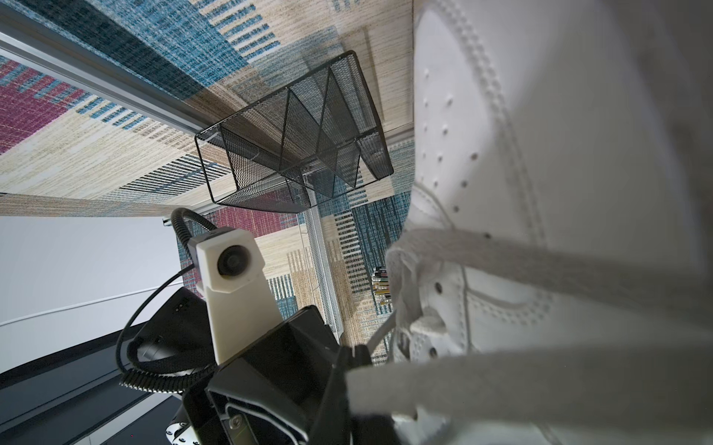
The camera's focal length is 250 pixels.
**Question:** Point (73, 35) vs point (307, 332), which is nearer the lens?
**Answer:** Point (307, 332), by the look of it.

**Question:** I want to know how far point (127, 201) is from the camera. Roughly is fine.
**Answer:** The depth is 70 centimeters.

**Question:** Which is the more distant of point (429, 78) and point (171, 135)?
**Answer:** Point (171, 135) is the more distant one.

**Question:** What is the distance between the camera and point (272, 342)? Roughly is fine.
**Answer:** I'd say 17 centimeters.

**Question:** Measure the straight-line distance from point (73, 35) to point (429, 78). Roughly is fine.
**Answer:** It's about 43 centimeters.

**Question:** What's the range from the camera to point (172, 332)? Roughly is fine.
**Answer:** Close to 20 centimeters.

